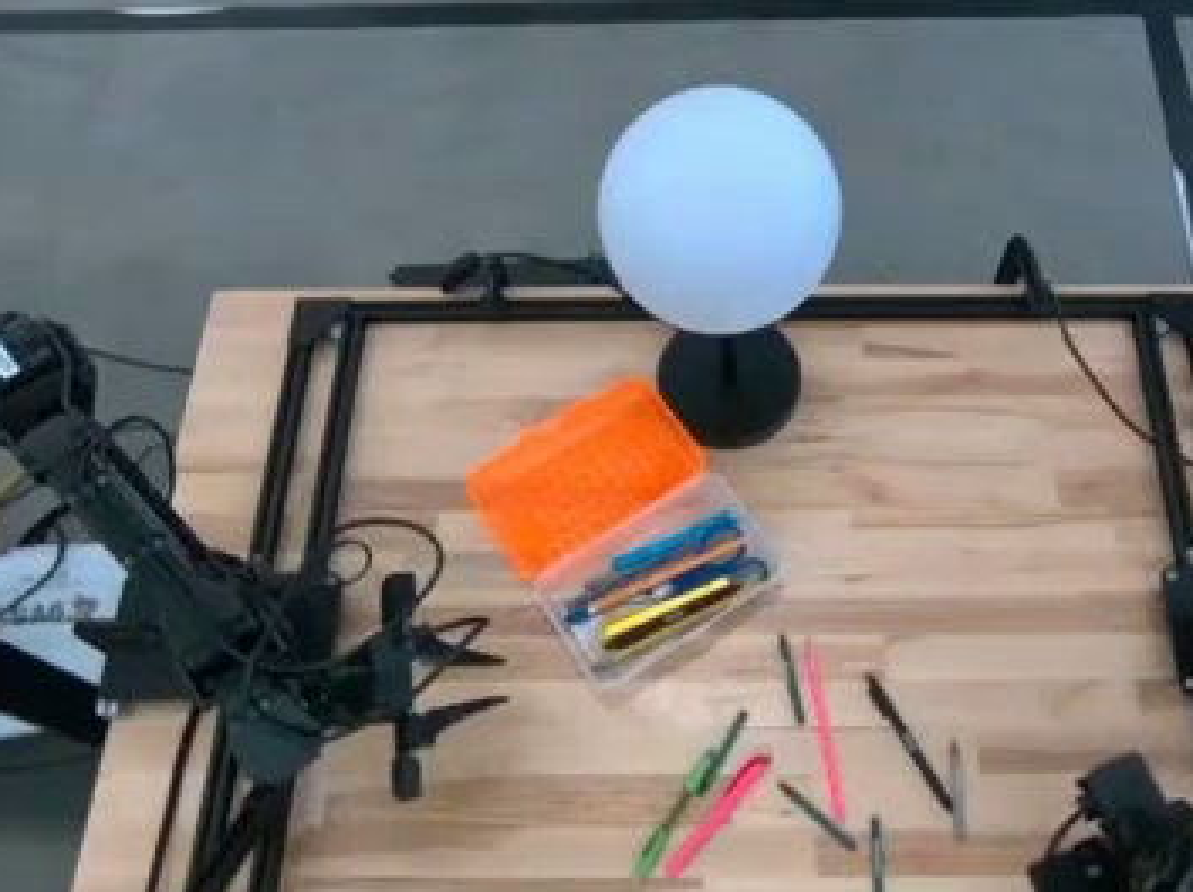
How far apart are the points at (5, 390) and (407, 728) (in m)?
0.39
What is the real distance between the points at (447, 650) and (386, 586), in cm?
7.4
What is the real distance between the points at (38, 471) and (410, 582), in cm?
27.9
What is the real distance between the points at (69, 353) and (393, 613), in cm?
30.8
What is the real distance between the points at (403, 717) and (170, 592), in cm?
20.3
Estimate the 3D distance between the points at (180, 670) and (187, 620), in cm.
4.1
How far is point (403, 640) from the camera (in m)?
0.90
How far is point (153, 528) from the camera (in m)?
0.80
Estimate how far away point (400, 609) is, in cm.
89.2
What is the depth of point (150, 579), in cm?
80.2
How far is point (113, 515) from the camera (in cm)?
78.0
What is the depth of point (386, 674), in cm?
82.4
